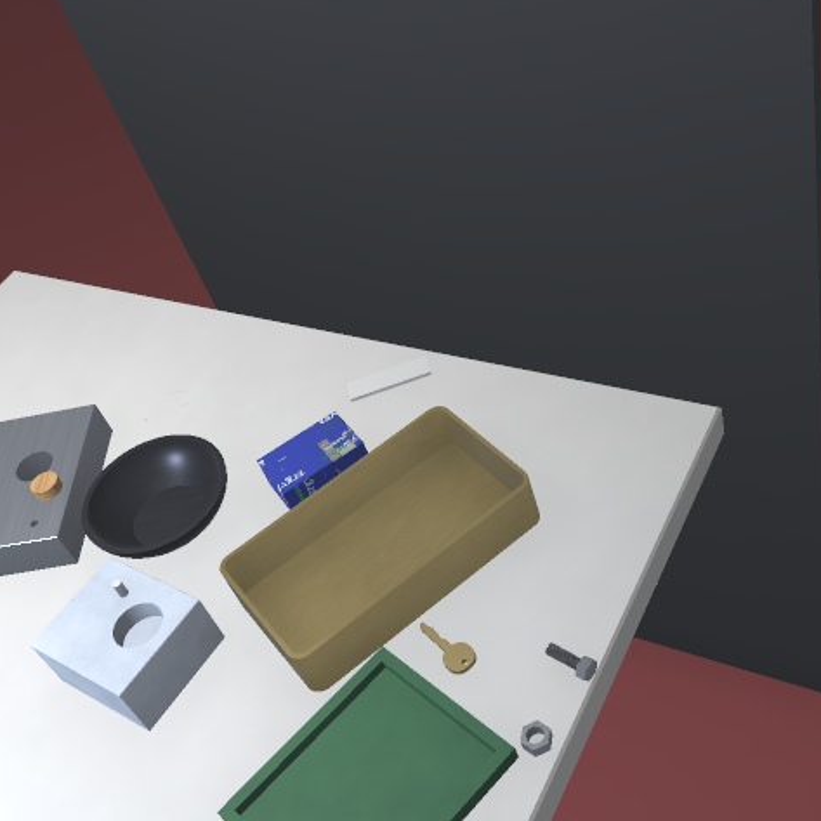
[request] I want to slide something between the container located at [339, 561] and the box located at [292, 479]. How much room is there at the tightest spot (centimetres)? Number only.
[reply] 2.1
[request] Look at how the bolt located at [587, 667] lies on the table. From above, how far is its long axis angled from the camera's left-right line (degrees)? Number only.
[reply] 40
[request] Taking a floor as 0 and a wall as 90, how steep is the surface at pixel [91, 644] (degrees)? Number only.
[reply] 0
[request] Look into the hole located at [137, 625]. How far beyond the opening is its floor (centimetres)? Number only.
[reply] 1.5
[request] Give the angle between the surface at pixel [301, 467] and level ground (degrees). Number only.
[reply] 1
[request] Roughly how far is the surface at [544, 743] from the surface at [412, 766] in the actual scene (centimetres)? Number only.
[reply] 7.8
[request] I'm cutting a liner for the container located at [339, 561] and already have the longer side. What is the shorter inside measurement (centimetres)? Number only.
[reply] 9.9
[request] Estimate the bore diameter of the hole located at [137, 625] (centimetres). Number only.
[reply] 3.3
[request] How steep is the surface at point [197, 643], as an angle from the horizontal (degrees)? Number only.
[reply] 90
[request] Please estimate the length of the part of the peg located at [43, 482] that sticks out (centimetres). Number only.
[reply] 0.9
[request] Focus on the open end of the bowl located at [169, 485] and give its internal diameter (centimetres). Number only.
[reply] 9.9
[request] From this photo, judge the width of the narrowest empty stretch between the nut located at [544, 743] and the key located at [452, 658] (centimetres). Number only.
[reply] 5.7
